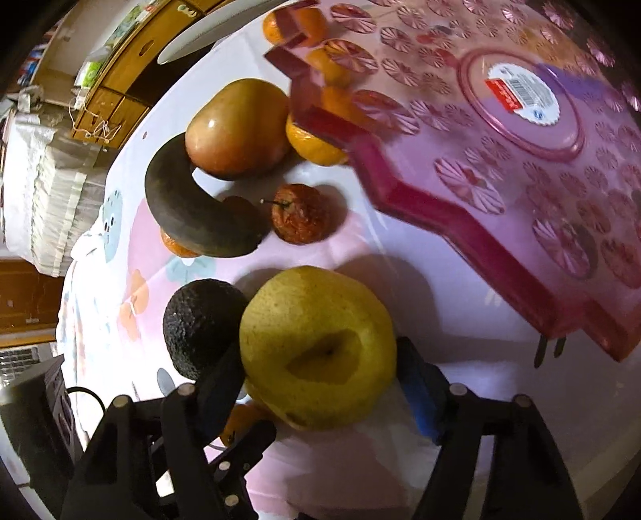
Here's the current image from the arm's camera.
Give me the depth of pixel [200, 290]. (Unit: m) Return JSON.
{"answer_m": 0.12}
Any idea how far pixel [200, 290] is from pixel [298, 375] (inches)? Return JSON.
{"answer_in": 3}
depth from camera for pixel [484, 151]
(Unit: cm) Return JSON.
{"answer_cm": 9}
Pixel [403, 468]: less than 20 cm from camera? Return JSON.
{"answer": true}
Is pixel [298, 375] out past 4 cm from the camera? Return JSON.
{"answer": true}
